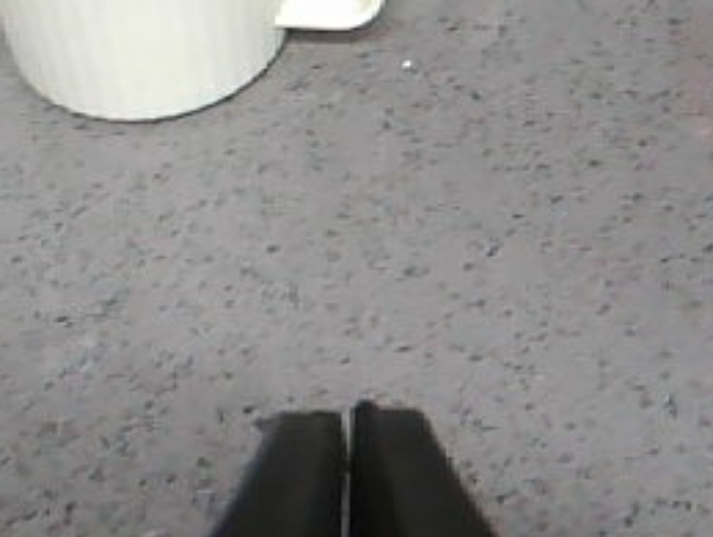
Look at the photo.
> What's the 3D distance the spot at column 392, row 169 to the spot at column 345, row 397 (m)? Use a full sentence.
The estimated distance from the spot at column 345, row 397 to the spot at column 392, row 169 is 0.069 m.
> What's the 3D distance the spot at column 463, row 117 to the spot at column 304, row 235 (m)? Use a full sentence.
The estimated distance from the spot at column 304, row 235 to the spot at column 463, row 117 is 0.056 m.
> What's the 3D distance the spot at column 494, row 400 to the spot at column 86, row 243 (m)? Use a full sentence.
The estimated distance from the spot at column 86, row 243 to the spot at column 494, row 400 is 0.105 m.
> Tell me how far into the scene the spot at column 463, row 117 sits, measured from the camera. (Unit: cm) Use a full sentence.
Looking through the camera, the spot at column 463, row 117 is about 34.6 cm away.
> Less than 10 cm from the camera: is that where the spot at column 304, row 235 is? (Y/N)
N
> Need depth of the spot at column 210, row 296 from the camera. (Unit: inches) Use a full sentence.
The z-distance from the camera to the spot at column 210, row 296 is 12.3 in.
